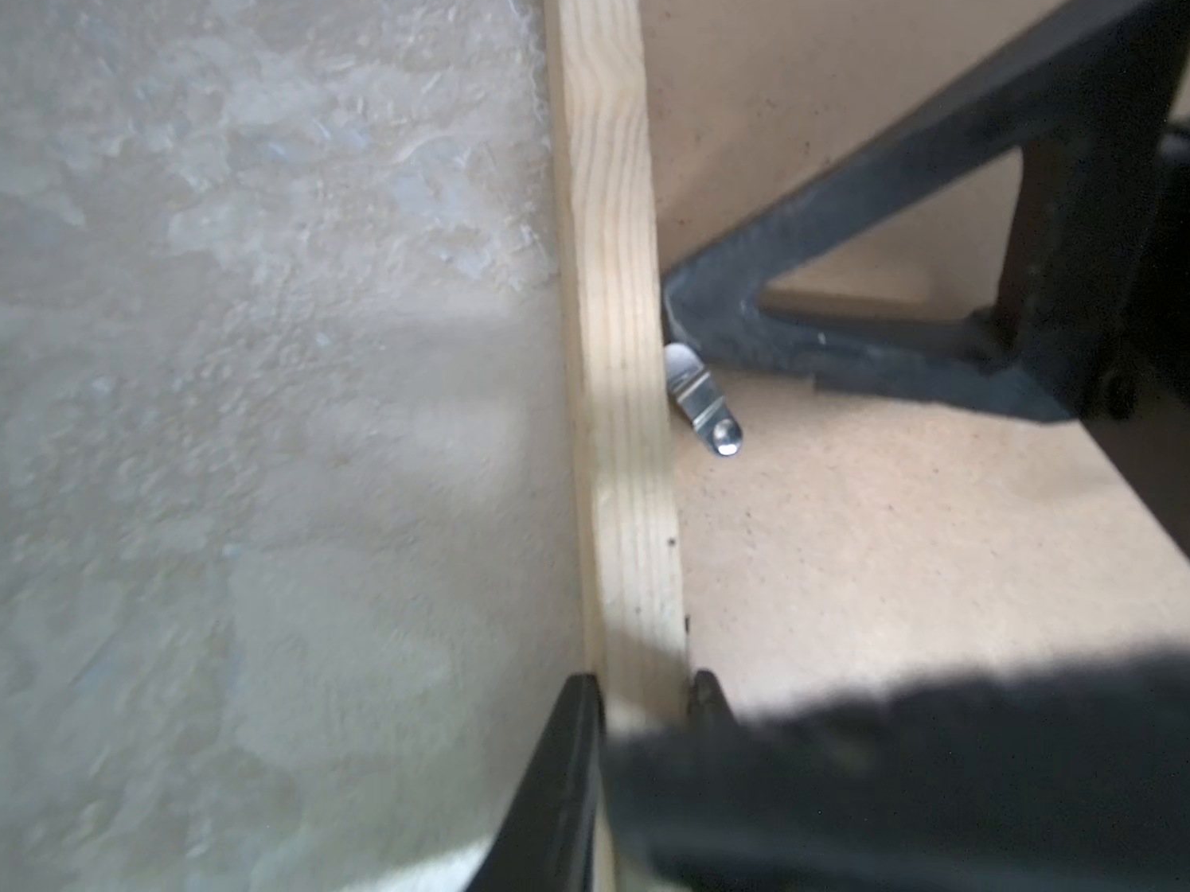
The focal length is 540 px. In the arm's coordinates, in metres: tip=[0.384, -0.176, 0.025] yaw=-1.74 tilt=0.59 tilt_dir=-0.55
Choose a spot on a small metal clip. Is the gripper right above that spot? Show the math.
Small metal clip: pixel (689, 383)
Spot straight below the gripper: (639, 709)
Offset right in the picture ≈ 0.012 m
Offset up in the picture ≈ 0.055 m
Picture right, in the arm's axes = (cos(yaw), sin(yaw)) = (cos(-1.74), sin(-1.74)) = (-0.168, -0.986)
Picture up, in the arm's axes = (-sin(yaw), cos(yaw)) = (0.986, -0.168)
Move = offset right * picture right + offset up * picture up = 0.012 * (-0.168, -0.986) + 0.055 * (0.986, -0.168) = (0.052, -0.021) m
Target = tip + move = (0.384, -0.176) + (0.052, -0.021) = (0.436, -0.197) m
Length of the move = sqrt(0.052^2 + (-0.021)^2) = 0.056 m
Lined up (within 0.02 m)? 0.056 >= 0.02, so no
